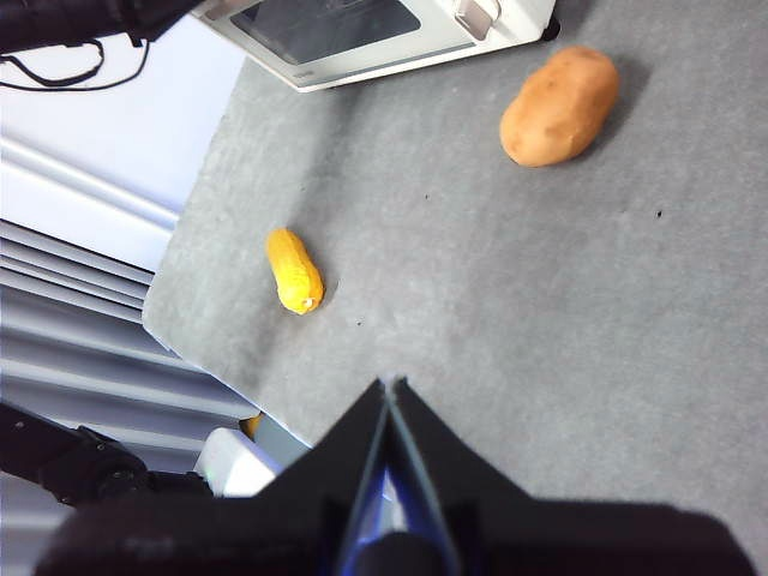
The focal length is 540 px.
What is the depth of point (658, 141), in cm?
36.9
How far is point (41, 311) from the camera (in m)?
1.344
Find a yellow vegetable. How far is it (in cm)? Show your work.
Location: (297, 276)
Edge pixels: (275, 275), (313, 265)
Span in the image = sqrt((313 - 275)**2 + (275 - 265)**2) = 39 px
Actual span ~ 4.2 cm
Distance = focal length * actual span / span in the image = 540 * 4.2 / 39 = 58.2 cm
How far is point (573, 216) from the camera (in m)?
0.395
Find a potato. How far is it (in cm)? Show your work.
Location: (561, 107)
Edge pixels: (523, 84), (597, 132)
Span in the image = sqrt((597 - 523)**2 + (132 - 84)**2) = 88 px
Actual span ~ 6.4 cm
Distance = focal length * actual span / span in the image = 540 * 6.4 / 88 = 39.3 cm
